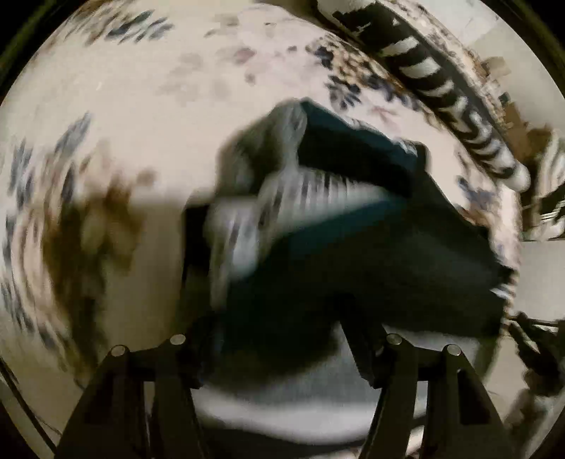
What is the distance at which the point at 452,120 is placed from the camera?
195 mm

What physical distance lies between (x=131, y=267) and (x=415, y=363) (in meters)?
0.15

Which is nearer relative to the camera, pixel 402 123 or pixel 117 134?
pixel 117 134

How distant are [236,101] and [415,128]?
0.19 metres

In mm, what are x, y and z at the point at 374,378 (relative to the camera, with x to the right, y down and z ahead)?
(33, 50, 64)

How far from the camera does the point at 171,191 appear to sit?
11.7cm

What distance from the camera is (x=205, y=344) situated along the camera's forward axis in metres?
0.08

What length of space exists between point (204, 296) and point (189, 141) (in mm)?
96

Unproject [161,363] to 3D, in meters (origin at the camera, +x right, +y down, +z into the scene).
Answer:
(-0.043, 0.043, 0.059)

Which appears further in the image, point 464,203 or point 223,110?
point 464,203

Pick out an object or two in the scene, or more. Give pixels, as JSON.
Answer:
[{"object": "long rolled black-and-white patterned textile", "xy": [456, 106]}, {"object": "cloth", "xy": [283, 399]}]

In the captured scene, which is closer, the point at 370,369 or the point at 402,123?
the point at 370,369

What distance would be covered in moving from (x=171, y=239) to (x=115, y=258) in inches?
1.58

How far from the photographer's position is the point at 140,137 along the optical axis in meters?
0.11

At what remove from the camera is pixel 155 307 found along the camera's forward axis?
0.11 m

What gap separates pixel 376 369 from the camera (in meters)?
0.07

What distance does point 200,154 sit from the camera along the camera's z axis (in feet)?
0.40

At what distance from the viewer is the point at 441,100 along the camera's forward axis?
175 mm
